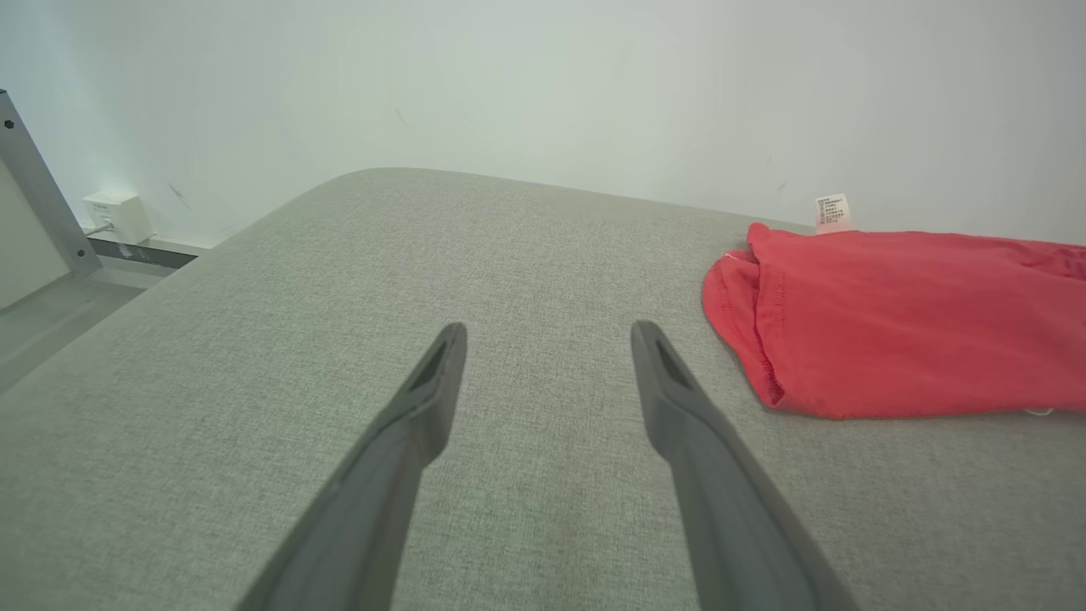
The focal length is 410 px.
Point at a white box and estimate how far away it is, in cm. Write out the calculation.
Position in the image: (114, 209)
Endpoints: (108, 193), (131, 243)
Size in pixels = √((131 − 108)² + (243 − 193)²) = 55 px
Real size ≈ 9.8 cm
Depth = focal length × real size / size in pixels = 410 × 9.8 / 55 = 73.1 cm
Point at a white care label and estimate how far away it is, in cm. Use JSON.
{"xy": [835, 219], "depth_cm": 33.4}
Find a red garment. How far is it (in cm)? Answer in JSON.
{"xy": [884, 325], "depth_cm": 25.0}
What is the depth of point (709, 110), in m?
0.557
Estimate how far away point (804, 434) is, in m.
0.212
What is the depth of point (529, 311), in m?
0.264
